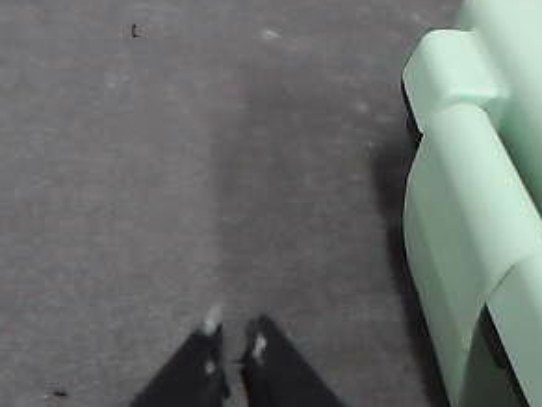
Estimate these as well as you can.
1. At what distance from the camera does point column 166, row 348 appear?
274 mm.
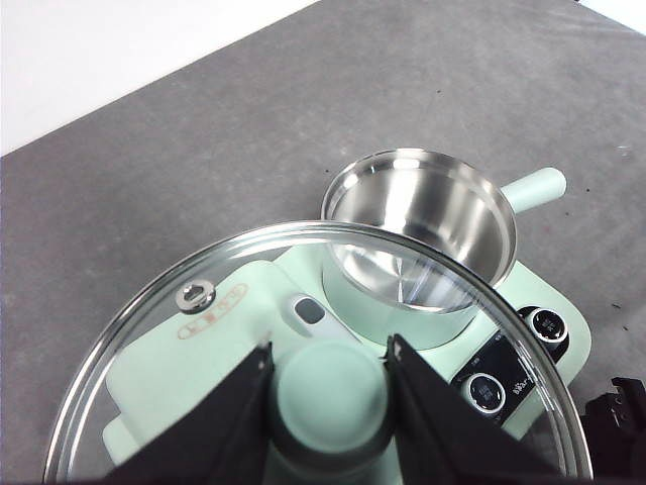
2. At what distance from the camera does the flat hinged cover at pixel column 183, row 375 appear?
147 mm.
